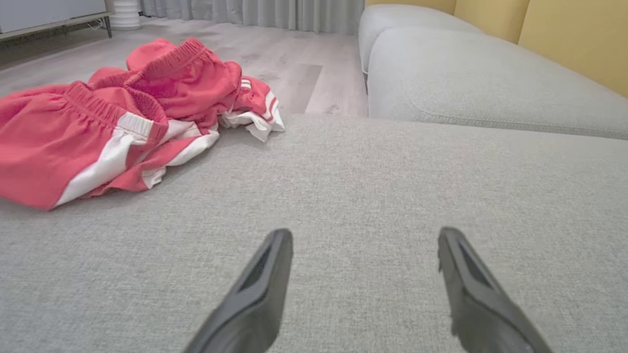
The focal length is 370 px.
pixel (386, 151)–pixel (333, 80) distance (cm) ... 178.2
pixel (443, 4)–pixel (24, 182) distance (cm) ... 283.1
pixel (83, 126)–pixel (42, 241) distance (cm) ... 8.8
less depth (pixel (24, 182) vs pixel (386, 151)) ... pixel (24, 182)
